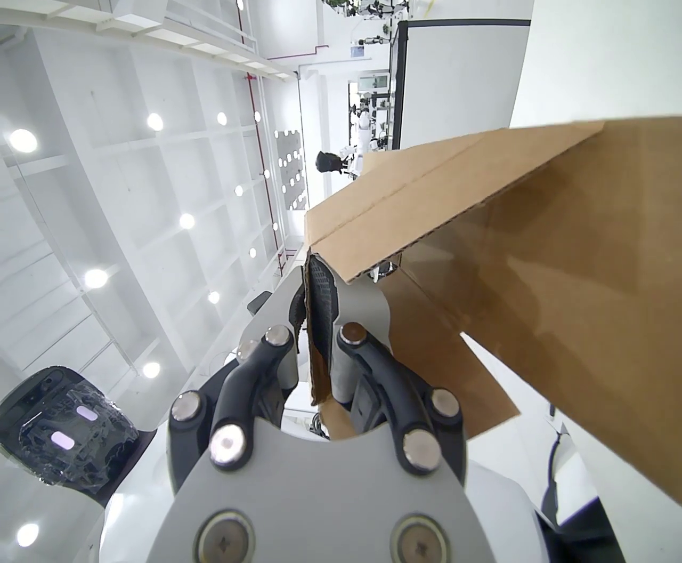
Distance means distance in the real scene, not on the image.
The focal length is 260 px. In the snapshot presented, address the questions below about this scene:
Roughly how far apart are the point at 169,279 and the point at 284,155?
4.346m

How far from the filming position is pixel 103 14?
10.486 ft

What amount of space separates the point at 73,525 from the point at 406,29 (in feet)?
18.921

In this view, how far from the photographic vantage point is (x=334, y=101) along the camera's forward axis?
641.3cm

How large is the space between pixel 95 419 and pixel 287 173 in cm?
735.0

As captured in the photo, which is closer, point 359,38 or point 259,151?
point 359,38

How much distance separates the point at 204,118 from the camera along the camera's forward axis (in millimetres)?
5615

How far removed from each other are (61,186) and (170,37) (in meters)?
3.401

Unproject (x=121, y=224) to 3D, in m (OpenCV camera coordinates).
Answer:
(-3.314, -0.785, 3.912)

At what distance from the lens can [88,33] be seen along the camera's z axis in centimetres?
338.0

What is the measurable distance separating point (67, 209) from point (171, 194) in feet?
5.388

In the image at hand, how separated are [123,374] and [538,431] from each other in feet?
17.339

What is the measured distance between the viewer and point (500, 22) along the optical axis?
619mm

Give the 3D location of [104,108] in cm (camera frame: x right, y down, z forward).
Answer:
(-362.8, -265.3, 380.5)

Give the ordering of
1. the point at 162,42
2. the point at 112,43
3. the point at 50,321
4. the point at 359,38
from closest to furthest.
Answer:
1. the point at 50,321
2. the point at 112,43
3. the point at 162,42
4. the point at 359,38

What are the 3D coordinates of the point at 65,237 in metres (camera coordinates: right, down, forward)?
(-3.810, -0.537, 3.466)

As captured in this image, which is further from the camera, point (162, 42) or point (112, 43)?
point (162, 42)

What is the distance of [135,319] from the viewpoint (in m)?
4.309

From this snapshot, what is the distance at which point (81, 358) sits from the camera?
3.478 meters

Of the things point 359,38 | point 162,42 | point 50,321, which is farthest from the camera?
point 359,38

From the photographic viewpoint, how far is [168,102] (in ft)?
15.880

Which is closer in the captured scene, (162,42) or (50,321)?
(50,321)

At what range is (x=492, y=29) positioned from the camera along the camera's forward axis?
2.061 feet
